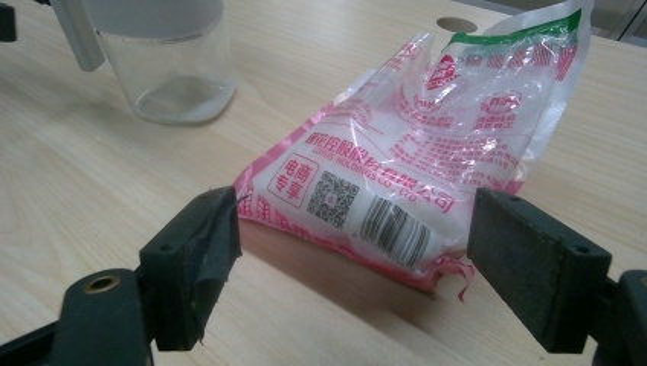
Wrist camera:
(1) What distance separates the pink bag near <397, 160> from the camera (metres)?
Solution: 0.16 m
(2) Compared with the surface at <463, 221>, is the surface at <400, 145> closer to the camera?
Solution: no
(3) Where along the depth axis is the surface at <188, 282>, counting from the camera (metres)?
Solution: 0.06 m
